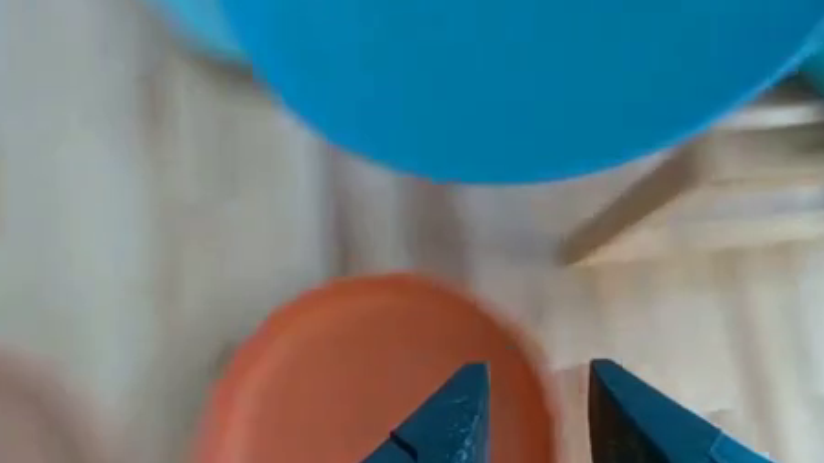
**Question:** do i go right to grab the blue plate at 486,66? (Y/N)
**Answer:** N

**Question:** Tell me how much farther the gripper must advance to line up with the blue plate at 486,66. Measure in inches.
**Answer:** 3.5 inches

